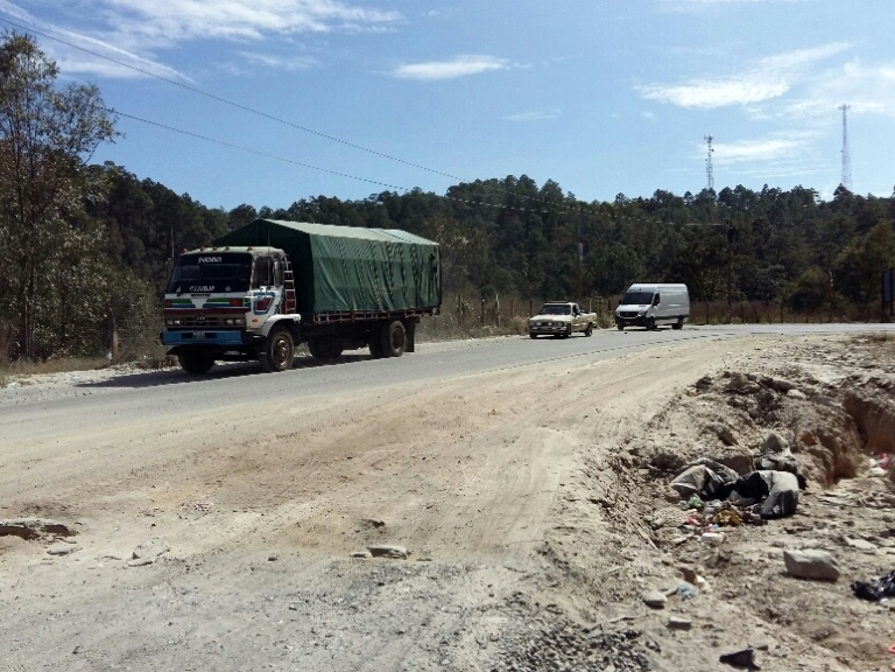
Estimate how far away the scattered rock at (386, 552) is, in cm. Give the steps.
Edge pixels: (367, 549), (409, 552)
Real size ≈ 28.5 cm
Size in the image = sqrt((409 - 367)^2 + (552 - 549)^2) = 42 px
Focal length ≈ 960 px
Distance from the camera = focal length * real size / size in the image = 960 * 28.5 / 42 = 651.4 cm
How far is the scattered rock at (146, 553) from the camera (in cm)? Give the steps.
Edge pixels: (128, 563), (166, 543)
Real size ≈ 29.7 cm
Size in the image = sqrt((166 - 128)^2 + (563 - 543)^2) = 43 px
Distance from the camera = focal length * real size / size in the image = 960 * 29.7 / 43 = 663.1 cm
